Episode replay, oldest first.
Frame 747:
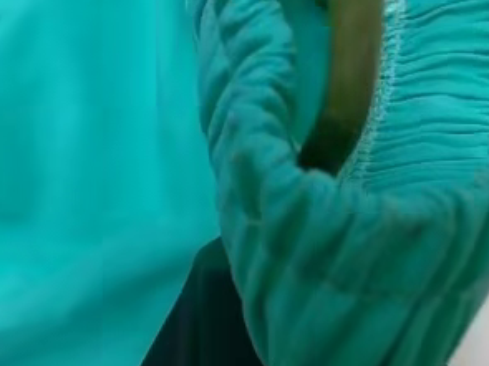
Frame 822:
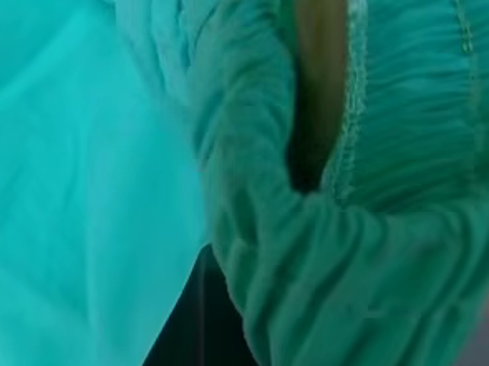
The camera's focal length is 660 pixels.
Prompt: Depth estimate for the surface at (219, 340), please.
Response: Approx. 2.5 in

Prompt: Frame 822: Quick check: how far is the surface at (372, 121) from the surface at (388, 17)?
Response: Approx. 0.5 in

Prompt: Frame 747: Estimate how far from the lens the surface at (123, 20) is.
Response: Approx. 4.6 in

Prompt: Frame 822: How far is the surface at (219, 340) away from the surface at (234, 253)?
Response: Approx. 0.3 in

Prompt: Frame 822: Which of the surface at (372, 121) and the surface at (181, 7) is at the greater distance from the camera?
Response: The surface at (181, 7)

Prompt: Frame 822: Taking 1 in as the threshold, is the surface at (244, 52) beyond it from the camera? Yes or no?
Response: Yes

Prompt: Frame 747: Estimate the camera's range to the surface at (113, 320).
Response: Approx. 4.3 in

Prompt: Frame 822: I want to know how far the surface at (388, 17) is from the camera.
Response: Approx. 2.9 in

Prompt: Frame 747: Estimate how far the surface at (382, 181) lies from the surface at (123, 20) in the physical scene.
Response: Approx. 2.3 in

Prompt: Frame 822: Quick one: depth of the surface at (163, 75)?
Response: Approx. 4.2 in

